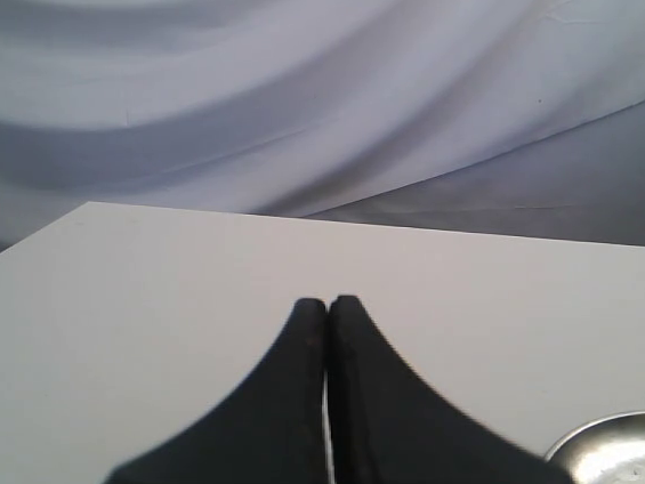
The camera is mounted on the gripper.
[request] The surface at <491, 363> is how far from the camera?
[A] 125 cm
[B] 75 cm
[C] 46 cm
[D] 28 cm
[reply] [C]
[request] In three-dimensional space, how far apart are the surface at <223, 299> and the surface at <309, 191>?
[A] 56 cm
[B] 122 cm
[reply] [A]
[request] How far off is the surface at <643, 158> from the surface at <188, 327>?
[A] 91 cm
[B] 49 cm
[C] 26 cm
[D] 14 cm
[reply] [A]
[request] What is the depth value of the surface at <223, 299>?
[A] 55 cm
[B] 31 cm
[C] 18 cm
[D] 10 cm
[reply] [A]
